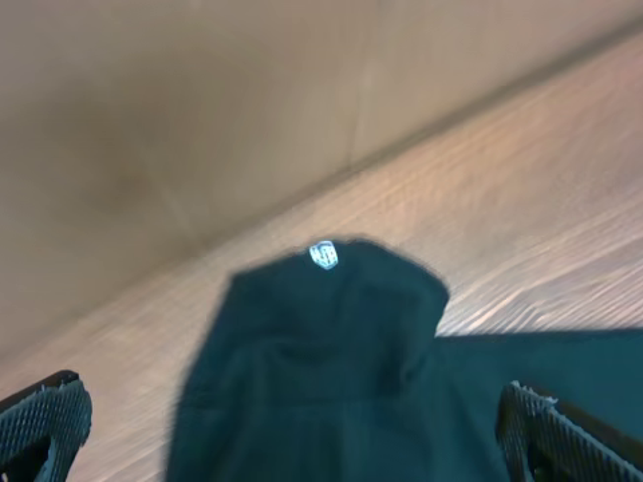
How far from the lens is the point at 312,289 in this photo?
318 mm

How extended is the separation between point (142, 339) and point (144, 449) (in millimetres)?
74

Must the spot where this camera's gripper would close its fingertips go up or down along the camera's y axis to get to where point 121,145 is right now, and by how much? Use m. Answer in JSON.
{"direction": "up", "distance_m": 0.081}

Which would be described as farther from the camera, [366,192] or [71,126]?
[366,192]

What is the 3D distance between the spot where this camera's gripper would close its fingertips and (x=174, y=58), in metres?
0.156

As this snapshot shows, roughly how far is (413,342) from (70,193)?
0.231 metres

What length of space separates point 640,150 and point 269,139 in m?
0.314

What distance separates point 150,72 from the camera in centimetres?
18.5

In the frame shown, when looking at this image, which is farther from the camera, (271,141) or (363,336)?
(363,336)

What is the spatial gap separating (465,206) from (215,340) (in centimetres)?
22.0

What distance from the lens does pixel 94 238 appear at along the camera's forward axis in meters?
0.256

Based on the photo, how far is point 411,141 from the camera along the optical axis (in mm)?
383

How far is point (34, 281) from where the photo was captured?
25.7 centimetres

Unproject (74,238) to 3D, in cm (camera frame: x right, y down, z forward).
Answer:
(-14.5, -0.1, 24.5)

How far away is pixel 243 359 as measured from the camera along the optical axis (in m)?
0.295

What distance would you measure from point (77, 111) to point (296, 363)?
20.1 centimetres

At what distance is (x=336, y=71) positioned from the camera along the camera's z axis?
25.5 cm

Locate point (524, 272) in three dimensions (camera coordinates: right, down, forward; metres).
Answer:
(0.149, 0.023, 0.329)

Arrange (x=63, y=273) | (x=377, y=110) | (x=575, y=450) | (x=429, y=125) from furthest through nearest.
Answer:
(x=429, y=125), (x=377, y=110), (x=63, y=273), (x=575, y=450)

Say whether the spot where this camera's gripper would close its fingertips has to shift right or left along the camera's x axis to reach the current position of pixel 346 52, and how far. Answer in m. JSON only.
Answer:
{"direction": "right", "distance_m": 0.021}

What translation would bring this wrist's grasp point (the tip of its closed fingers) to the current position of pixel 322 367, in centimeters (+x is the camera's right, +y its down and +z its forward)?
(0.7, 5.2, 20.0)

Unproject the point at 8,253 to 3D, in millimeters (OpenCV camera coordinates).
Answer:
(-171, 7, 225)

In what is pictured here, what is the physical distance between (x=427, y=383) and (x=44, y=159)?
0.257 metres

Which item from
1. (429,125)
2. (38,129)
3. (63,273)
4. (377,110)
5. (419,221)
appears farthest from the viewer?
(429,125)

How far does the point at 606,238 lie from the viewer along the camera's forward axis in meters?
0.340

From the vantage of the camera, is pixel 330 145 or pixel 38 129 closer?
pixel 38 129

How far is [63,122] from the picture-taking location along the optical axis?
0.590ft
